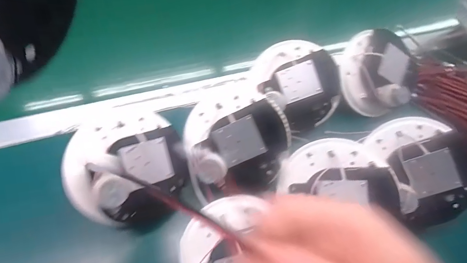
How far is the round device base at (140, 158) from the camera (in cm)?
30.0
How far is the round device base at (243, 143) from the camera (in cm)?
32.5
